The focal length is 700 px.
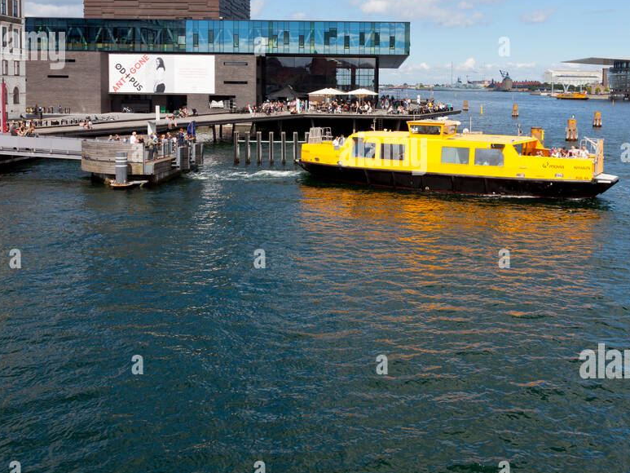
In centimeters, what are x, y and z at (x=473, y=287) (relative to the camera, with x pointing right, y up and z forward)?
(630, -202, 2761)

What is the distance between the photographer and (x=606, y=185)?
4519 centimetres

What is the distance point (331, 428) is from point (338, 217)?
26.2 m

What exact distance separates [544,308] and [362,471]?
12428 mm

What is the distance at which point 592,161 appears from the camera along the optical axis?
150 ft

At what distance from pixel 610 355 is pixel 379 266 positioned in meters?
12.2

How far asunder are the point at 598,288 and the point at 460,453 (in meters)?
14.5

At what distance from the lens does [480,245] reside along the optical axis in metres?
34.6

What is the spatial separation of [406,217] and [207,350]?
2293 centimetres

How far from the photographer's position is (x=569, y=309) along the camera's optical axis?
24.7 metres

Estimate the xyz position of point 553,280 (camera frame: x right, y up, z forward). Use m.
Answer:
(9.85, -1.84, 28.32)

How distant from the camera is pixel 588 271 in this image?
29.6 m

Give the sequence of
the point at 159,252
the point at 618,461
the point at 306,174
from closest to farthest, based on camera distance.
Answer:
the point at 618,461, the point at 159,252, the point at 306,174

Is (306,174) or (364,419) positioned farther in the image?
(306,174)

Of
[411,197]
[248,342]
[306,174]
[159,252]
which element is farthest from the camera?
[306,174]

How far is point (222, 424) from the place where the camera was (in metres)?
17.0

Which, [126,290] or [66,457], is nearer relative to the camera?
[66,457]

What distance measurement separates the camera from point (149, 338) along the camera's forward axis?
22.4 m

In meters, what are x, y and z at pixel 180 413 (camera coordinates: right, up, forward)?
(-3.18, -4.23, 17.58)

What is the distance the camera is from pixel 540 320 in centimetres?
2365

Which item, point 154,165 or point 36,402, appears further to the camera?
point 154,165

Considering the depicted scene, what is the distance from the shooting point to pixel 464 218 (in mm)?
41773

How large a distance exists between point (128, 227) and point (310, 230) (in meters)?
9.66
